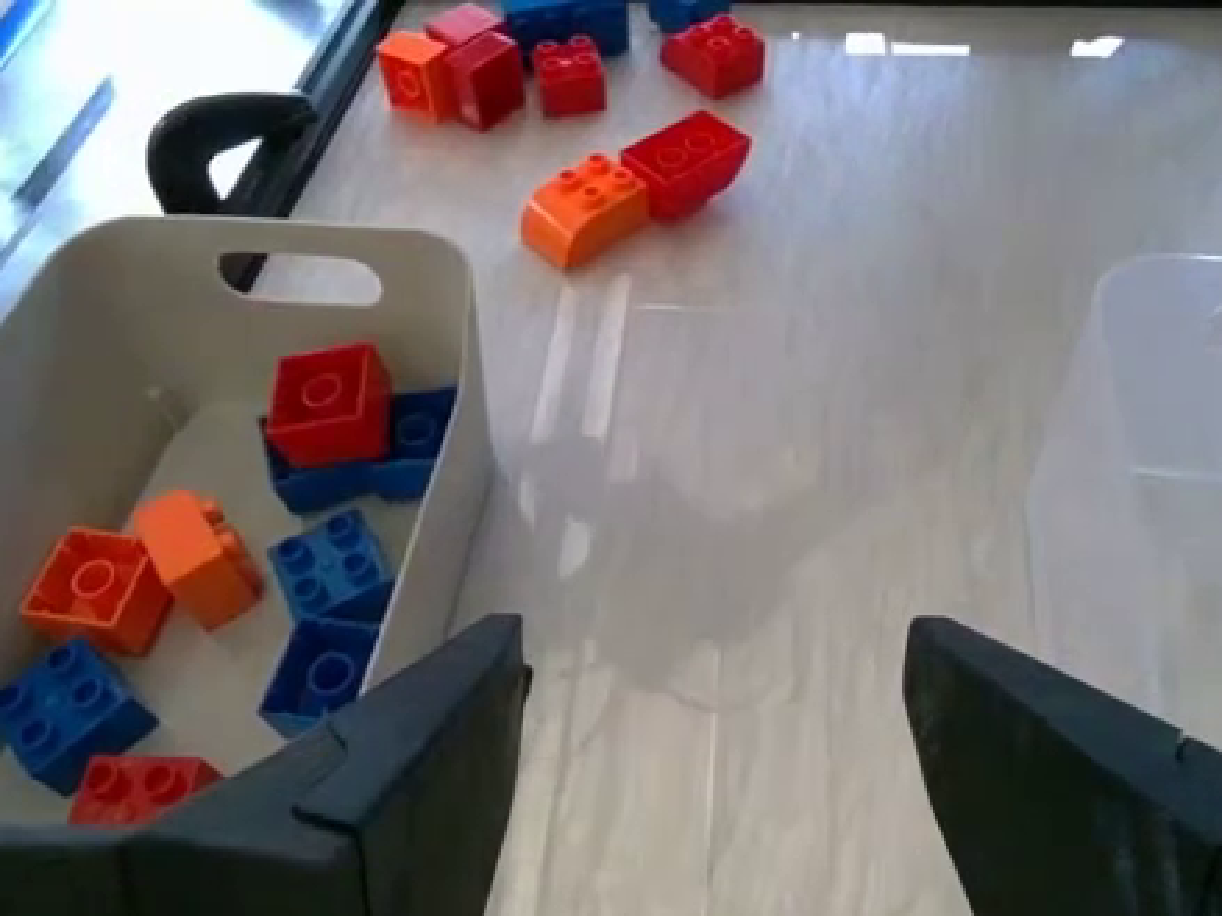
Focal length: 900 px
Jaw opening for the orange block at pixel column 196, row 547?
Approximately 2.5 cm.
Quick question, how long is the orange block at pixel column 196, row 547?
Approximately 4.3 cm.
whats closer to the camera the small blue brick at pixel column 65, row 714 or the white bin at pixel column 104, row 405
The small blue brick.
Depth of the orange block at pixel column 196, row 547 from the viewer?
Approximately 27.1 cm.
